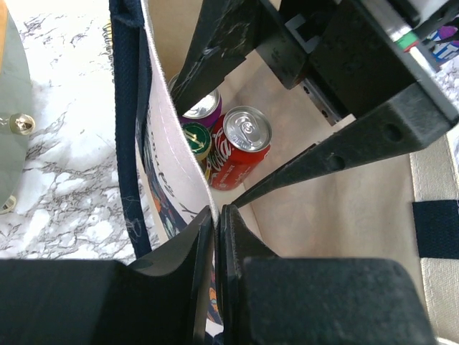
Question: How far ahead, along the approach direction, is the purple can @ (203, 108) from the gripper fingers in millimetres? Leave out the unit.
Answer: 155

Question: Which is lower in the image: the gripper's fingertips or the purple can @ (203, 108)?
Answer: the gripper's fingertips

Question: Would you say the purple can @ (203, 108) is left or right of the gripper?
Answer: left

